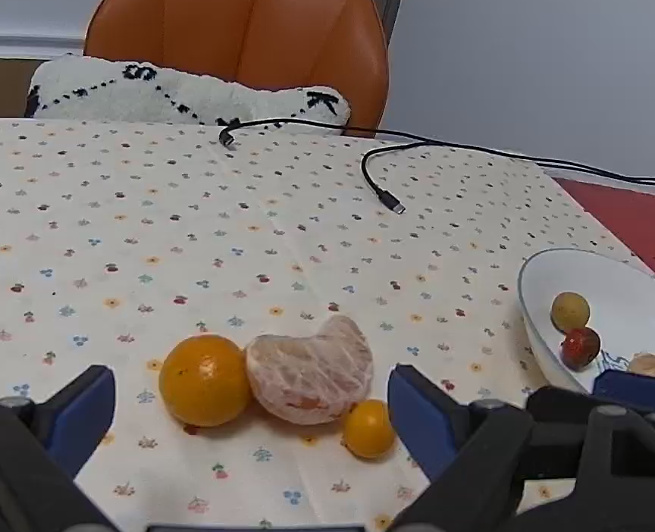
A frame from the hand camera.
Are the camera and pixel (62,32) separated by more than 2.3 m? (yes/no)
no
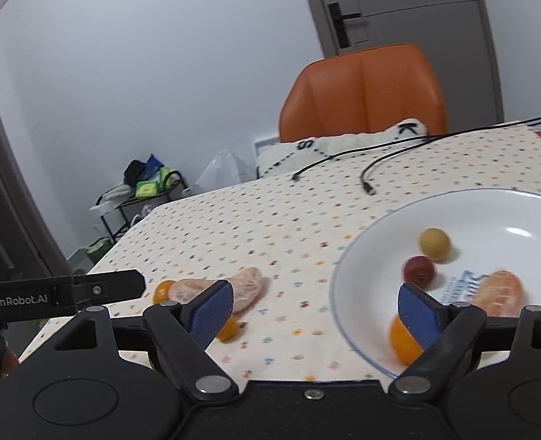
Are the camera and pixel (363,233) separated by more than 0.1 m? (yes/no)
yes
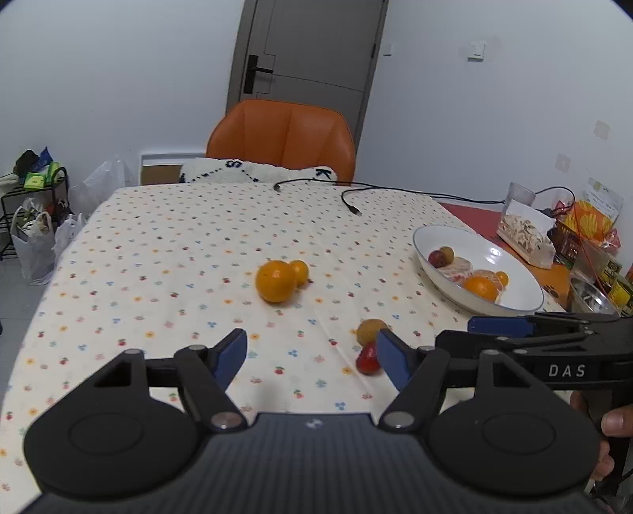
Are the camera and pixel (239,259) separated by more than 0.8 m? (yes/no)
no
